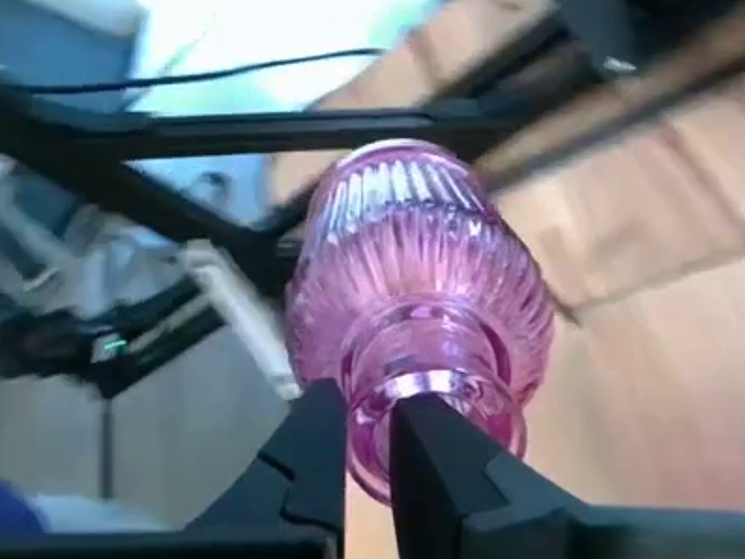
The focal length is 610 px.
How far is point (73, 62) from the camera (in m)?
3.006
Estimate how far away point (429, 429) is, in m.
0.082
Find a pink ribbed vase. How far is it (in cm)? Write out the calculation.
Pixel: (418, 298)
Endpoints: (291, 354), (536, 267)
Apparent size = √((536 − 291)² + (354 − 267)²) = 260 px
Physical size ≈ 5.5 cm
Distance = focal length × physical size / apparent size = 610 × 5.5 / 260 = 12.9 cm
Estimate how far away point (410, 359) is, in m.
0.108
